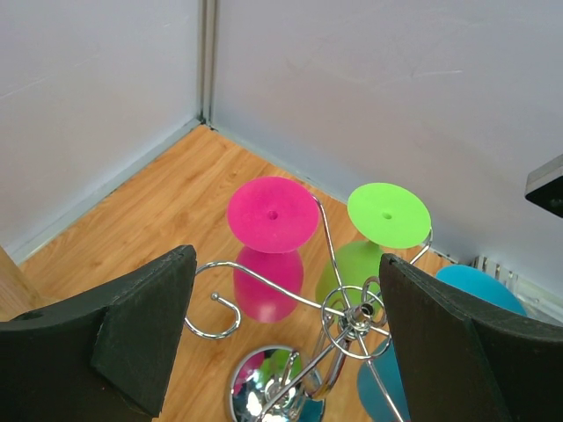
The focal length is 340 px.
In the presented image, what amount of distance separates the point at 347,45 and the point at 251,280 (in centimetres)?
46.7

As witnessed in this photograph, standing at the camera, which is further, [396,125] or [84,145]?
[396,125]

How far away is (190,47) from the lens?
704 mm

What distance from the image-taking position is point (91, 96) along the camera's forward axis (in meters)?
0.547

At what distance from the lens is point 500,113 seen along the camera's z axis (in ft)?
1.807

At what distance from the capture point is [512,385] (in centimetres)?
6.1

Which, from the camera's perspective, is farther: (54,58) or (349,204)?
(54,58)

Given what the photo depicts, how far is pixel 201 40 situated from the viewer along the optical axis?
2.328ft

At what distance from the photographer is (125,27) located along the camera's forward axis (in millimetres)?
538

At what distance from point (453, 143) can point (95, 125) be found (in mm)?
632

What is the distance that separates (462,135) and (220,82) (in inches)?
20.74

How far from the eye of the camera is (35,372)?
0.189 feet

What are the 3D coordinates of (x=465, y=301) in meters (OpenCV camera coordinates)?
(0.048, 0.023, 0.091)

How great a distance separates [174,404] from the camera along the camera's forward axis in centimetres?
47.1

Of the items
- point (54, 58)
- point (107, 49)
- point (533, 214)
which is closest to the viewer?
point (54, 58)

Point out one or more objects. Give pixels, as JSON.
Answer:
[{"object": "green glass", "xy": [387, 215]}, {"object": "pink glass", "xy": [271, 214]}]

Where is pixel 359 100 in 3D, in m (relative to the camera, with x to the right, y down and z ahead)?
(0.139, -0.217, 0.656)

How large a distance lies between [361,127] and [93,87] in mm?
483
